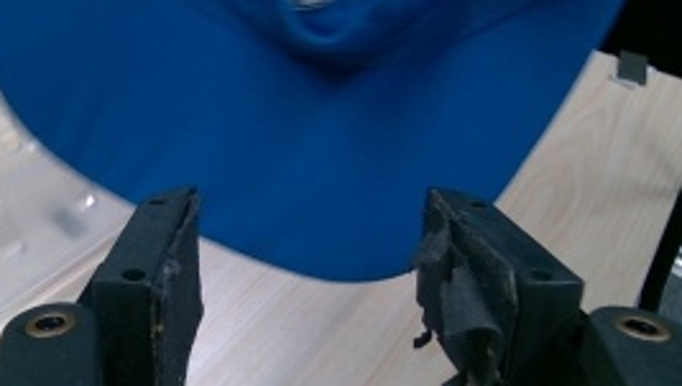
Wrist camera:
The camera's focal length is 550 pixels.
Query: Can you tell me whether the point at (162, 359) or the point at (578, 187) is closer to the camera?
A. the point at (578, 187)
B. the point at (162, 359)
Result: B.
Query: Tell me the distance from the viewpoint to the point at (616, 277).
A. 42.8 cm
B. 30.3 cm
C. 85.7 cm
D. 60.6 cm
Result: B.
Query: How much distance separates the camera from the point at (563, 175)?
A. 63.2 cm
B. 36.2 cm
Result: B.
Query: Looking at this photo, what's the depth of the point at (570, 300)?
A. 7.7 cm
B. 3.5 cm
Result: A.
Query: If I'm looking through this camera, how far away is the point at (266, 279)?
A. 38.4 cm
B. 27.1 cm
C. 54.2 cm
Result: B.
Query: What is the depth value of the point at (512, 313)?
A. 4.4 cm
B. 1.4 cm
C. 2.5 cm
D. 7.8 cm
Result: D.
